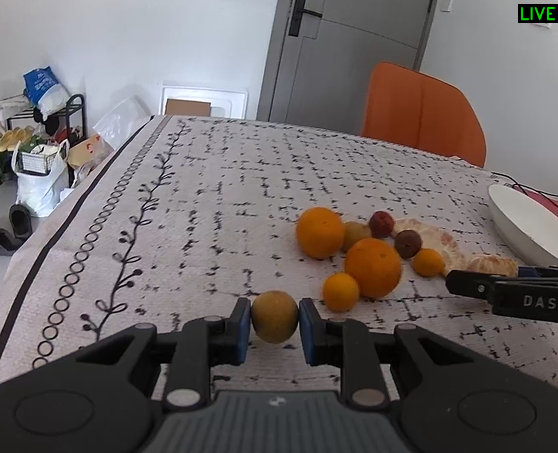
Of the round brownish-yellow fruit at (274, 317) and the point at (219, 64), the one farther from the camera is the point at (219, 64).
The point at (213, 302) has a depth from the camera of 19 cm.
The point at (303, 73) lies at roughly 158 cm from the camera.
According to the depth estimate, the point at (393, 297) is 22 cm from the camera.
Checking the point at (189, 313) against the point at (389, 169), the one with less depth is the point at (189, 313).
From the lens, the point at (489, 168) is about 112 cm away.
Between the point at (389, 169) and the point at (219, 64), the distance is 140 cm.
